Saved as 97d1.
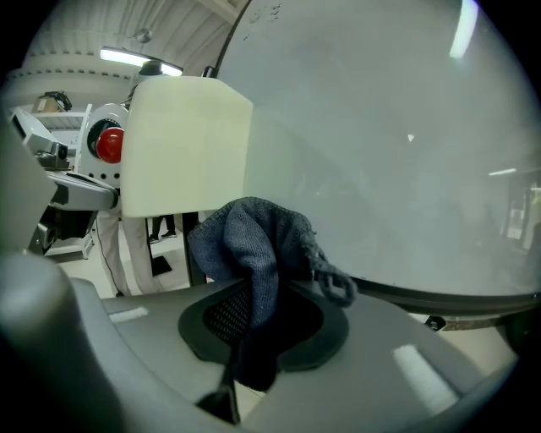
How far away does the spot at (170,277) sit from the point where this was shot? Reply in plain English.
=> The camera is separated from the spot at (170,277) by 0.890 m.
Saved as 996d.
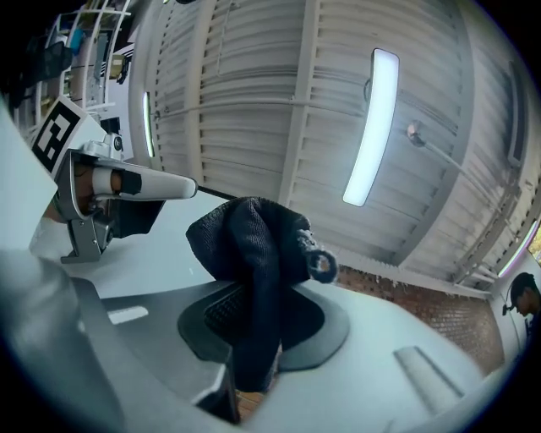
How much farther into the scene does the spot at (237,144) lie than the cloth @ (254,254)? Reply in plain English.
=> In this image, the spot at (237,144) is behind the cloth @ (254,254) by roughly 1.268 m.
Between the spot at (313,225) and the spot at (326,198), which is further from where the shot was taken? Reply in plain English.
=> Depth comparison of the spot at (326,198) and the spot at (313,225): the farther is the spot at (313,225).
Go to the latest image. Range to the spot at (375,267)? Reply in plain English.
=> The camera depth at the spot at (375,267) is 1.069 m.
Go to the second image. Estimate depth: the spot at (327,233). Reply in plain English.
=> The spot at (327,233) has a depth from the camera of 1.464 m.
